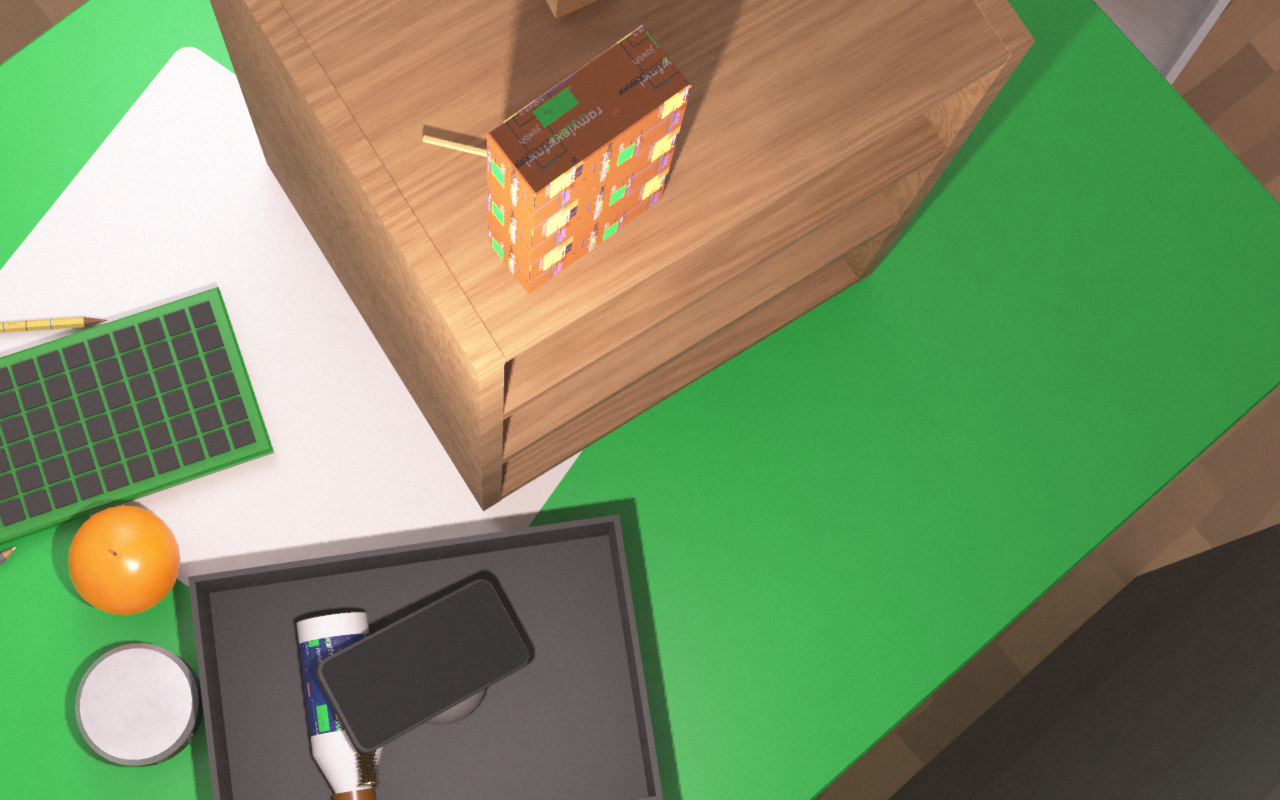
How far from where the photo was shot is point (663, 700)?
1493 millimetres

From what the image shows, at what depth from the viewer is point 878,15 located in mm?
1090

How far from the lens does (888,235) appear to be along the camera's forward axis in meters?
1.431

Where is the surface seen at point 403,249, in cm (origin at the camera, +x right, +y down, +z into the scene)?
(-12.0, -7.7, 104.7)

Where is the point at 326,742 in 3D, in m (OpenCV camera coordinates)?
(-0.217, 0.237, 1.422)

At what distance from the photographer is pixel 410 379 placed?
144.6 centimetres

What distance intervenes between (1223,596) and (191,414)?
38.71 inches

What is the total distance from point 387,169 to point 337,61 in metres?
0.064

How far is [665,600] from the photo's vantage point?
4.946 ft

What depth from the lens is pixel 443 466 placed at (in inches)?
59.65

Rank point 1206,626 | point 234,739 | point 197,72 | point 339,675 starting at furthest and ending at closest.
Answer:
point 1206,626
point 197,72
point 234,739
point 339,675

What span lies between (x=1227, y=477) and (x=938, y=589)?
1.129 meters

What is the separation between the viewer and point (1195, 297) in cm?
158.2

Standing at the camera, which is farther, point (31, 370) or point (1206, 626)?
point (1206, 626)

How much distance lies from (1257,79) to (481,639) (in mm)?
1620

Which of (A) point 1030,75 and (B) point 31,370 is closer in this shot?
(B) point 31,370

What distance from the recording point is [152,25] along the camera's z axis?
1.567 meters
